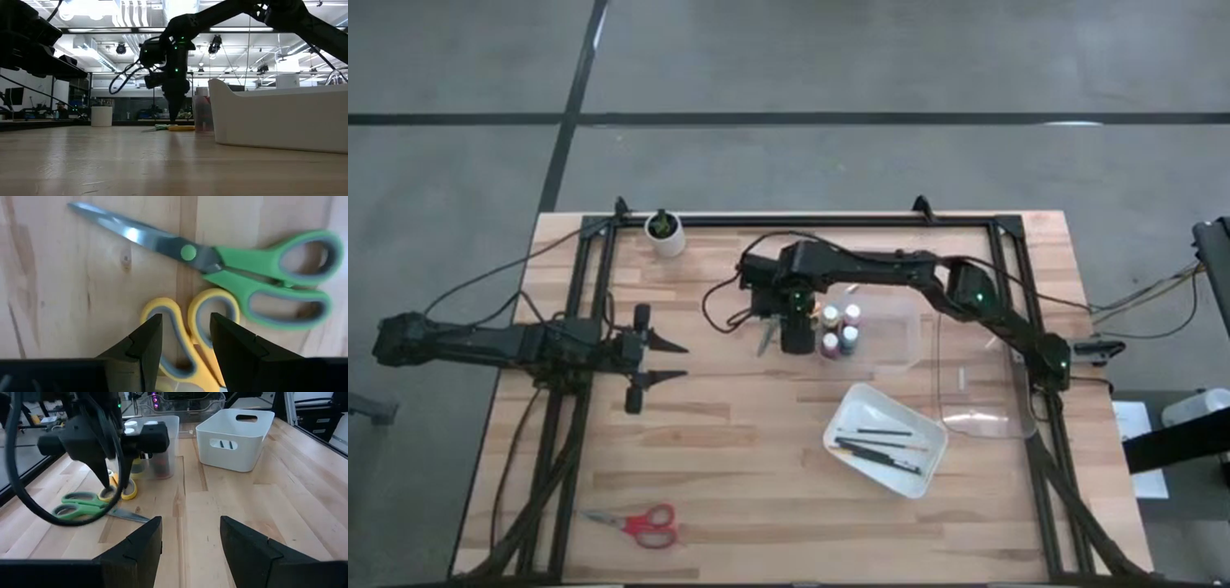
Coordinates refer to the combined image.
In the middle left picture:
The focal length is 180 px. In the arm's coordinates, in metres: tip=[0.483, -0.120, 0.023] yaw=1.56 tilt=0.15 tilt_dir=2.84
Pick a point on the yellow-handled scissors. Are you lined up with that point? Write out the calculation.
Yellow-handled scissors: at (187, 338)
Where the gripper would land: (186, 311)
Offset right in the image ≈ 0.001 m
Offset up in the image ≈ -0.022 m
Image right, in the arm's axes = (cos(yaw), sin(yaw)) = (cos(1.56), sin(1.56)) = (0.011, 1.000)
Image up, in the arm's axes = (-sin(yaw), cos(yaw)) = (-1.000, 0.011)
Move = offset right × image right + offset up × image up = 0.001 × (0.011, 1.000) + (-0.022) × (-1.000, 0.011) = (0.022, 0.001) m
New position = tip + move = (0.483, -0.120) + (0.022, 0.001) = (0.505, -0.119) m
Distance to move = √(0.022² + 0.001²) = 0.022 m
Lined up (within 0.02 m)? 0.022 ≥ 0.02, so no
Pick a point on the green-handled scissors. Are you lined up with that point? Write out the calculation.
Green-handled scissors: at (239, 267)
Where the gripper would land: (186, 311)
Offset right in the image ≈ 0.035 m
Offset up in the image ≈ 0.032 m
Image right, in the arm's axes = (cos(yaw), sin(yaw)) = (cos(1.56), sin(1.56)) = (0.011, 1.000)
Image up, in the arm's axes = (-sin(yaw), cos(yaw)) = (-1.000, 0.011)
Move = offset right × image right + offset up × image up = 0.035 × (0.011, 1.000) + 0.032 × (-1.000, 0.011) = (-0.032, 0.035) m
New position = tip + move = (0.483, -0.120) + (-0.032, 0.035) = (0.451, -0.085) m
Distance to move = √((-0.032)² + 0.035²) = 0.047 m
Lined up (within 0.02 m)? 0.047 ≥ 0.02, so no
